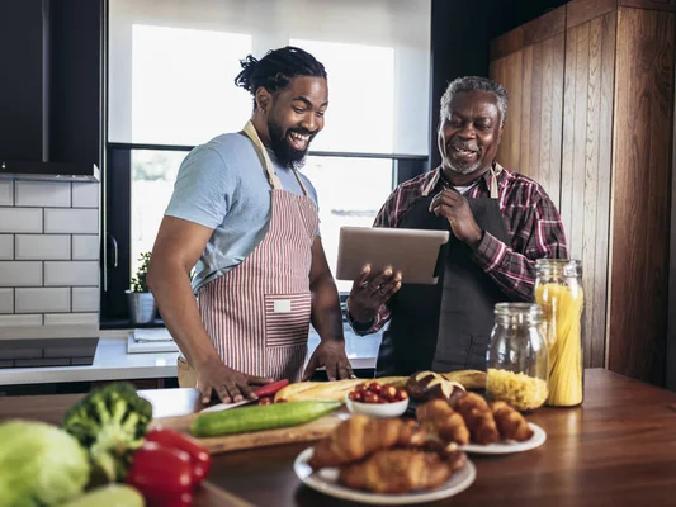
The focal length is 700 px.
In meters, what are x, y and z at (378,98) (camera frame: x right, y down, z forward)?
(0.19, -0.72, 3.24)

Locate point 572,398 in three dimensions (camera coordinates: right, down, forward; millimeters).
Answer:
(465, 288, 1376)

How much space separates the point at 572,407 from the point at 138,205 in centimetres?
225

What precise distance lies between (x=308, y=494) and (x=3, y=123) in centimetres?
216

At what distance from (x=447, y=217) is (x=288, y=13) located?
161 centimetres

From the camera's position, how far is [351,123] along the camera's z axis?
321 centimetres

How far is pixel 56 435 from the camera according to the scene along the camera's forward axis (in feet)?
2.37

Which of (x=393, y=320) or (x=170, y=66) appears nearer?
(x=393, y=320)

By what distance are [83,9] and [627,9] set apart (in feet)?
6.94

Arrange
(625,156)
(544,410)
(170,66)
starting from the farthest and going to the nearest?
(170,66), (625,156), (544,410)

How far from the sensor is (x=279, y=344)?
1771 mm

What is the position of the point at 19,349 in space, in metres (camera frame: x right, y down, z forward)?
(-1.15, 0.35, 2.54)

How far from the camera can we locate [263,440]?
43.6 inches

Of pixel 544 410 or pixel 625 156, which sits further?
pixel 625 156

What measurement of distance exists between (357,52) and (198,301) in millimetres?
1833

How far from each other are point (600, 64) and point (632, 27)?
6.3 inches

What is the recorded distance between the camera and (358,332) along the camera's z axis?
200 cm

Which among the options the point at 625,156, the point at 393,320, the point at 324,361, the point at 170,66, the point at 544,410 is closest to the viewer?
the point at 544,410

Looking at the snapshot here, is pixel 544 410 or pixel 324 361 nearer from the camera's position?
pixel 544 410

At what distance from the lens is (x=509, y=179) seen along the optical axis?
6.89 ft

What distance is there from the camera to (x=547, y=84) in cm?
290

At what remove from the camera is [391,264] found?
66.4 inches

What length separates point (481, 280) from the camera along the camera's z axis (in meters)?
1.99
